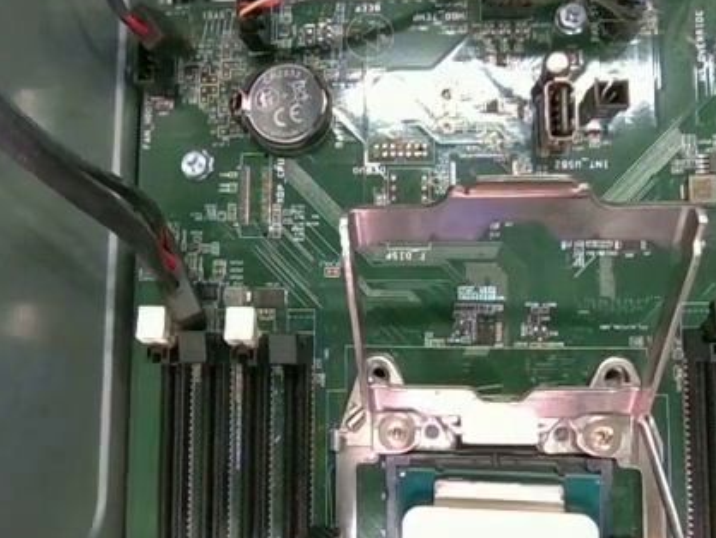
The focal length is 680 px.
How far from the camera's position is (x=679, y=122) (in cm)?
16.1

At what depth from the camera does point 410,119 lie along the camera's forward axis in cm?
16.3

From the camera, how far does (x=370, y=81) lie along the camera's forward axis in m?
0.163

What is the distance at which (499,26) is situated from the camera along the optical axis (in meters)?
0.161

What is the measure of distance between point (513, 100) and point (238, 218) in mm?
72

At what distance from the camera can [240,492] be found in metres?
0.164

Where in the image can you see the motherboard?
(333, 156)

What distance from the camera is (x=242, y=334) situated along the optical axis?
0.499ft

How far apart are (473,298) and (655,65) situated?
0.072 m

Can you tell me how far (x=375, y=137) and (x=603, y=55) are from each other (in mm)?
59

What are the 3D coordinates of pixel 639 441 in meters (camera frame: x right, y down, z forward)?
(0.066, 0.040, 0.159)

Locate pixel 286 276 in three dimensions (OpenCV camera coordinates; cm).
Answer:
(-1.7, 0.2, 16.5)

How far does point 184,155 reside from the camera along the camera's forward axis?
6.51 inches

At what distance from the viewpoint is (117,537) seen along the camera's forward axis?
0.165m

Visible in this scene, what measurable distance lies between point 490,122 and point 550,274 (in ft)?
0.129

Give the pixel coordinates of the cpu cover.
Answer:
[504, 221]
